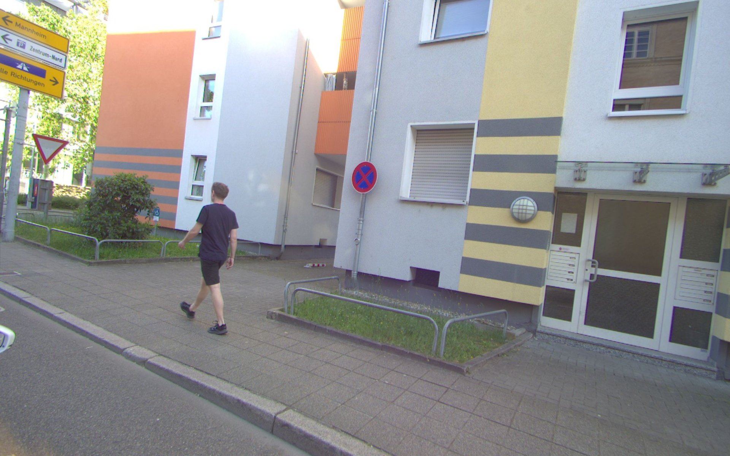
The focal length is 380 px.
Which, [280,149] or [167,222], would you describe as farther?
[167,222]

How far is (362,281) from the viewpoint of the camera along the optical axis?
292 inches

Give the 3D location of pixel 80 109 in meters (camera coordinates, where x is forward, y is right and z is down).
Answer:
(29.92, -22.79, -9.90)

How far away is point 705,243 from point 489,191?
2909 millimetres

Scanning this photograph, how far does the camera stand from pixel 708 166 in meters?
4.82

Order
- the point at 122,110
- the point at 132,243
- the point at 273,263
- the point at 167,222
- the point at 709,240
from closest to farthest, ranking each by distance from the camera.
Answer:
1. the point at 709,240
2. the point at 132,243
3. the point at 273,263
4. the point at 167,222
5. the point at 122,110

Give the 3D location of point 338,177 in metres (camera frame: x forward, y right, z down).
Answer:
(15.46, -1.16, -2.42)

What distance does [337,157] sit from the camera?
43.3 feet

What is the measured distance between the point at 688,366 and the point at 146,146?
16.8 meters

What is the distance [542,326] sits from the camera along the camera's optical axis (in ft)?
19.8

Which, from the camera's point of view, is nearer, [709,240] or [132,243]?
[709,240]

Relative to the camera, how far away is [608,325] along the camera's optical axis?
5.62 meters

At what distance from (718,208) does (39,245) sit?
13.4 m

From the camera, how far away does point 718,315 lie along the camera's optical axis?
500cm

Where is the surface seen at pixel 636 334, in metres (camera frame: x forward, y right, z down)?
(5.41, 3.89, 1.34)

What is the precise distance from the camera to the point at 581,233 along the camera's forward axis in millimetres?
5829

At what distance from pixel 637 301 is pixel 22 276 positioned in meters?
10.0

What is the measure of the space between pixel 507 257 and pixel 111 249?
8.41 meters

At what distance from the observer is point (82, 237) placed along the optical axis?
10173mm

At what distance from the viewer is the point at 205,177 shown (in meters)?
13.2

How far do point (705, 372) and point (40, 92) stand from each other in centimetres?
1459

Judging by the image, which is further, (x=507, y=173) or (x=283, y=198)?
(x=283, y=198)

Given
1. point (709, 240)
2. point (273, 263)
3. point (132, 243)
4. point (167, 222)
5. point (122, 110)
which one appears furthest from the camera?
point (122, 110)
